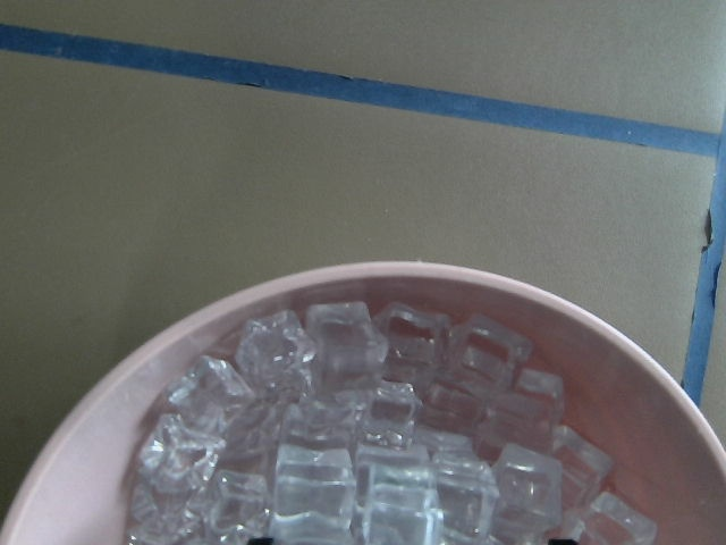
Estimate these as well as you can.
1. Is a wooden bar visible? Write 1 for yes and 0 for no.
0
2. From the point at [79, 27], how far is the ice at [363, 453] (centimetres)? Leave out the unit.
20.1
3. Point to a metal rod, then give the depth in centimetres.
Not in frame.
4. how much deeper in the frame is the point at [590, 142] than the point at [562, 329]
Report lengths in centimetres. Leave out the unit.
8.5
5. What's the distance from my viewpoint to the point at [277, 258] (centimetres)? Leave out the unit.
22.3
